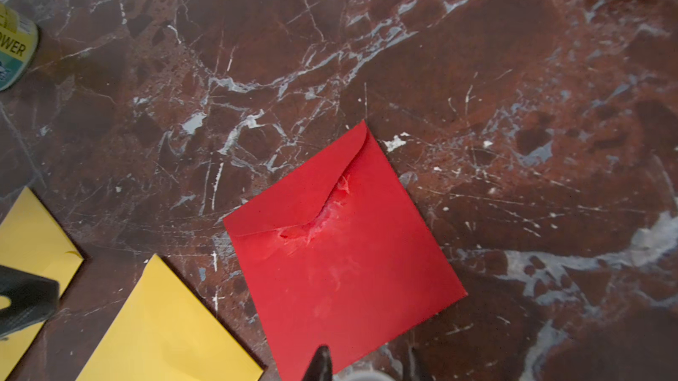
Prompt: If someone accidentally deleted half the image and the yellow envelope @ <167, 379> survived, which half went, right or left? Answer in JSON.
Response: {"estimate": "right"}

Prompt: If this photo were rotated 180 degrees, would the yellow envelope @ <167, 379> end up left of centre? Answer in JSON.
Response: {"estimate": "no"}

